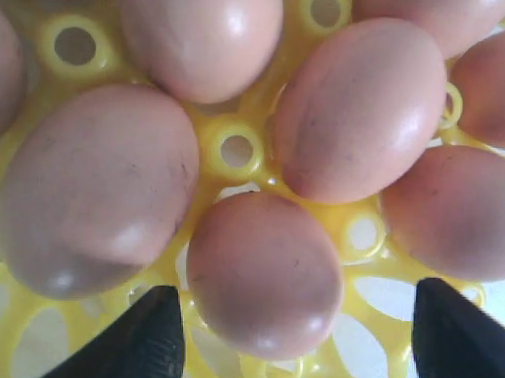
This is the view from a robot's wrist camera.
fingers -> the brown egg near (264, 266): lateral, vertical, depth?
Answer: Left 0.3 inches; up 0.5 inches; forward 0.1 inches
